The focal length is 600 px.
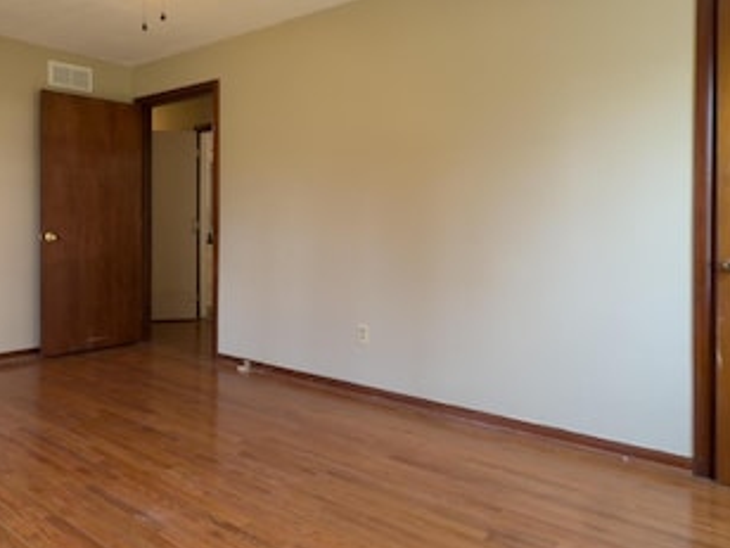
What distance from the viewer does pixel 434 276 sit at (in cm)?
368

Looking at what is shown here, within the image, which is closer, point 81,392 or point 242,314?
point 81,392

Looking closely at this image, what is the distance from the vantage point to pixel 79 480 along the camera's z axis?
2.40m

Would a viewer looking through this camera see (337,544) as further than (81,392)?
No

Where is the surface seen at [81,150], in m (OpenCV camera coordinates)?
(-2.35, -1.02, 4.50)

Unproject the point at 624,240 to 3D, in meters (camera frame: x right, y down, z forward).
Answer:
(1.13, -0.18, 3.18)

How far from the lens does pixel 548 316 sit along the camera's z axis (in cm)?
338

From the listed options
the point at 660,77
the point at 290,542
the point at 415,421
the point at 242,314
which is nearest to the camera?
the point at 290,542

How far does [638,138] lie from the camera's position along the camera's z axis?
3.11 meters

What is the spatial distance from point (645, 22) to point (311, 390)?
271 cm

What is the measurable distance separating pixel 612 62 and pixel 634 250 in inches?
34.8

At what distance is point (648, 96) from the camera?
3073 millimetres

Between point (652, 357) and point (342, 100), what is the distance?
219 cm

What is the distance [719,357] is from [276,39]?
313cm

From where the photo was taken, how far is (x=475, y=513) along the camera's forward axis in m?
2.54

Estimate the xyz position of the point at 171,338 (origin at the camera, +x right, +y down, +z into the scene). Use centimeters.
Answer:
(-186, 60, 548)

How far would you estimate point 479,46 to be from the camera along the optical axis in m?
3.43

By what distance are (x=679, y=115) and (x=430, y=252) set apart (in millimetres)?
1326

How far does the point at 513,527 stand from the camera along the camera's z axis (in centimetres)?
246

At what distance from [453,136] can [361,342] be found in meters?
1.39

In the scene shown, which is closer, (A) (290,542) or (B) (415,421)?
(A) (290,542)

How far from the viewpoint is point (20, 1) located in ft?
10.9

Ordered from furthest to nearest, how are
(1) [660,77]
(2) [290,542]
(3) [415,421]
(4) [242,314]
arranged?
(4) [242,314], (3) [415,421], (1) [660,77], (2) [290,542]
